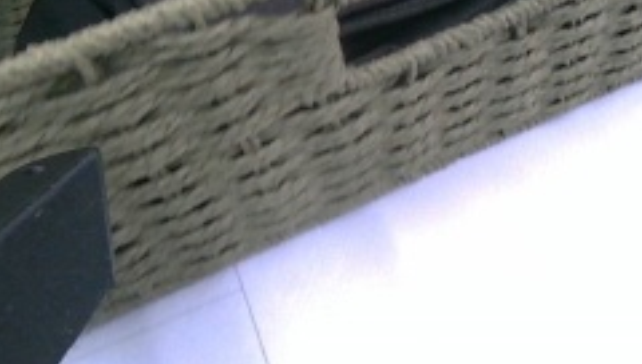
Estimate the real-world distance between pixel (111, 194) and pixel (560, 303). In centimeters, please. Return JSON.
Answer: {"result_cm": 15.2}
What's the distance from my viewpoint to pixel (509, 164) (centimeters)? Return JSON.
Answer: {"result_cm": 23.1}
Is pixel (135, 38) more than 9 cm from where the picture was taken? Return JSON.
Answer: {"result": true}
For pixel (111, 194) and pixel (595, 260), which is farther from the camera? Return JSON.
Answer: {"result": "pixel (595, 260)"}
